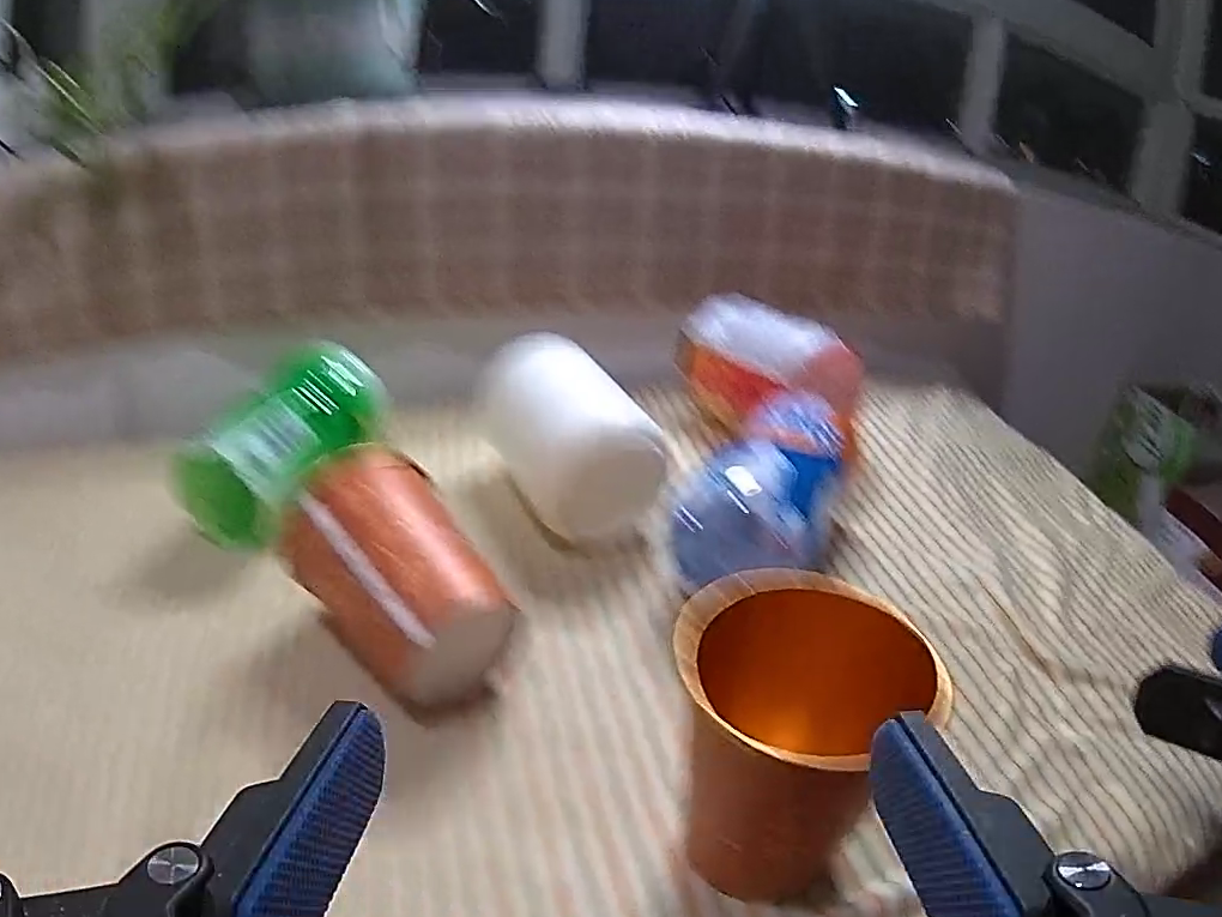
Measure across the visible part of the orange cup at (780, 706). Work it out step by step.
Real size ≈ 8.6 cm
Endpoints: (686, 825), (869, 595)
Size in the image = sqrt((869 - 686)^2 + (825 - 595)^2) = 294 px
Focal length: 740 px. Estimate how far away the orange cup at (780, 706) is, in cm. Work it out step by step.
Distance from the camera = focal length * real size / size in the image = 740 * 8.6 / 294 = 21.6 cm
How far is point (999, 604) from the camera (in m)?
0.340
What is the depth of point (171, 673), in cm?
26.3
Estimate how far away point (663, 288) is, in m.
0.501
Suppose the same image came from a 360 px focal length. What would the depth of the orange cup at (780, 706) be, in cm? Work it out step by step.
Distance from the camera = focal length * real size / size in the image = 360 * 8.6 / 294 = 10.5 cm
